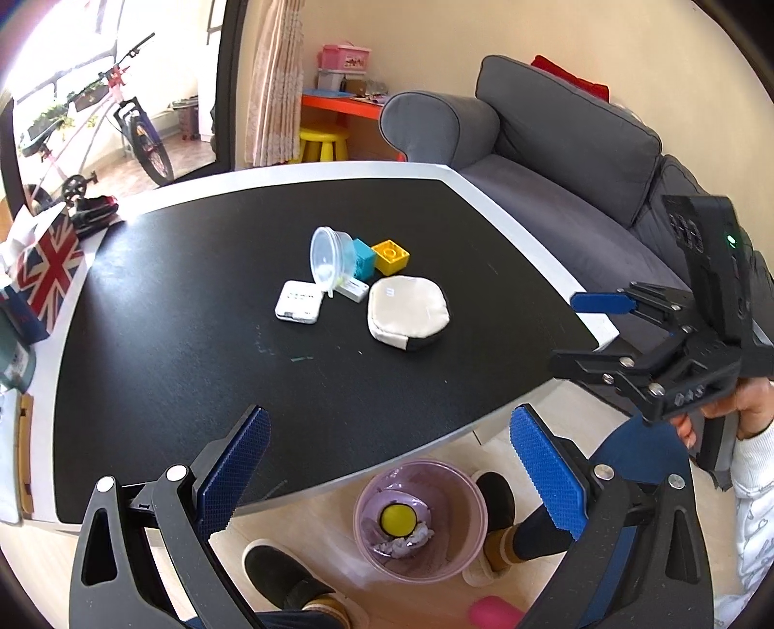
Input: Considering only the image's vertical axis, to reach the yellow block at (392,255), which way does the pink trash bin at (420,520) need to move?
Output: up
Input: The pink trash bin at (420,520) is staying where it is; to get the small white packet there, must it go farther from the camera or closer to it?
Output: farther
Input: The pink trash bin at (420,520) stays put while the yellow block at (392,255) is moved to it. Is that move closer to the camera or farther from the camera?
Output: farther
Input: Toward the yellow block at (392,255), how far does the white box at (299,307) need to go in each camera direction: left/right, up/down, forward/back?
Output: right 8.6cm, then up 6.1cm, then forward 5.6cm
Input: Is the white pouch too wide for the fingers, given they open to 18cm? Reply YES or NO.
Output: NO
